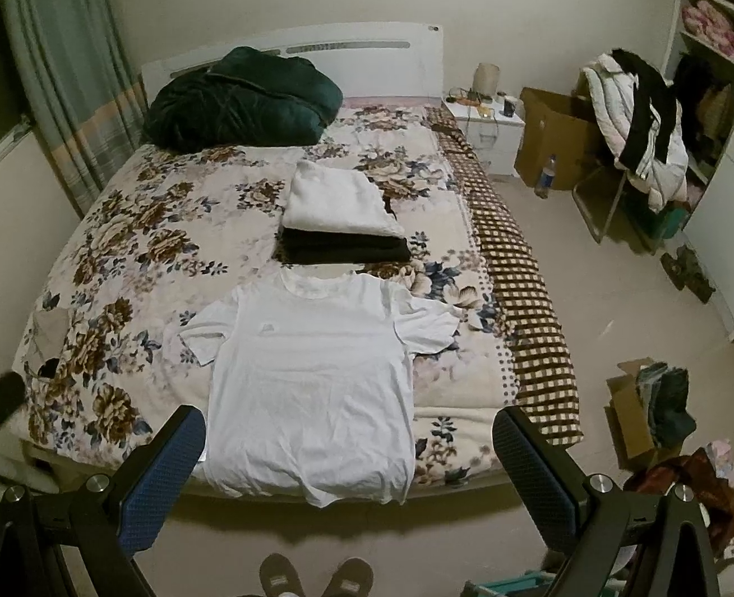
Is the surface at (x=101, y=178) farther from the camera than the surface at (x=419, y=63), or is it the other way around?
Answer:
Looks like the surface at (x=419, y=63).
Find a white T-shirt. Give the pixel, then the depth in cm. If something is missing from the image, reply 'null'.
Answer:
(x=314, y=377), 73.0 centimeters
For the log: distance between the surface at (x=455, y=568) and the surface at (x=606, y=291)?
Answer:
Estimated: 148.9 centimeters.
Point to the floral bedspread, then give the depth in cm. If something is missing from the image, reply 'null'.
Answer:
(x=148, y=220), 104.2 centimeters
Kindly provide the distance between the bed at (x=125, y=242) and the surface at (x=221, y=115). If something is missing from the image, reply 'null'.
Answer:
Looks like 65.8 centimeters.
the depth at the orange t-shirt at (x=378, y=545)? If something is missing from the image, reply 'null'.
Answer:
null
